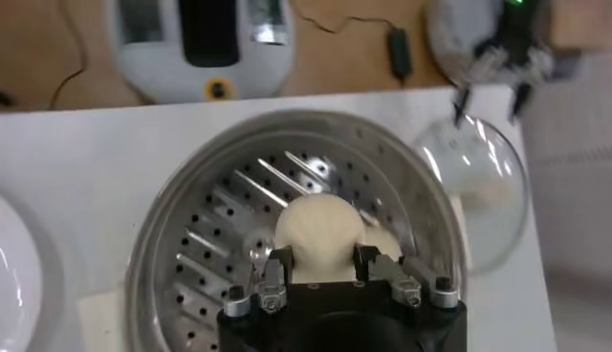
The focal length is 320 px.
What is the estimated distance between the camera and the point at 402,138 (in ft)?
1.84

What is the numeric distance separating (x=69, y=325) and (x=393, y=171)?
1.448 feet

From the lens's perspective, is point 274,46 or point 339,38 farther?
point 339,38

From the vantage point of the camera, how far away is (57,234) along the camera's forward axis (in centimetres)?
39.2

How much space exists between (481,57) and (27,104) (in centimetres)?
124.7

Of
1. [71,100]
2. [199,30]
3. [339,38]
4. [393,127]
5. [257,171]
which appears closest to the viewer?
[257,171]

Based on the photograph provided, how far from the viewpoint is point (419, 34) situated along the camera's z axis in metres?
1.48

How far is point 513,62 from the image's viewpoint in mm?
401

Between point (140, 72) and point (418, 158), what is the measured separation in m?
0.87

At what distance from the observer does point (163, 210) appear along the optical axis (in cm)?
26.2

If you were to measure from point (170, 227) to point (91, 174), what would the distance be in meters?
0.20

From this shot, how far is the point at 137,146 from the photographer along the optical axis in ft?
1.39

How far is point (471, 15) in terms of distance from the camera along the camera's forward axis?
1.36 meters

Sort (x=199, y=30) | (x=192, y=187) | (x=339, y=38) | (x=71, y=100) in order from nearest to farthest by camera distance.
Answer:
(x=192, y=187) < (x=199, y=30) < (x=71, y=100) < (x=339, y=38)

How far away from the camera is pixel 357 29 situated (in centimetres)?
137.1

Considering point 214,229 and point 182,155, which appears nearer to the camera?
point 214,229

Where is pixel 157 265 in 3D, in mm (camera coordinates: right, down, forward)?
(-133, 73, 275)

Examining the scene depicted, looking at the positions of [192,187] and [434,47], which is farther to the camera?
[434,47]

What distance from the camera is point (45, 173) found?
38.8 centimetres

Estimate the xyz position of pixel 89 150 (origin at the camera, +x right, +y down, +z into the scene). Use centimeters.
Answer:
(-28.4, -4.0, 40.4)

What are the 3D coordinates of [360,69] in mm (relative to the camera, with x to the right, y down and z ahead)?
(227, -488, 1366)

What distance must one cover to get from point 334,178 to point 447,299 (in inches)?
8.57

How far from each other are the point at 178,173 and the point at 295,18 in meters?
1.23
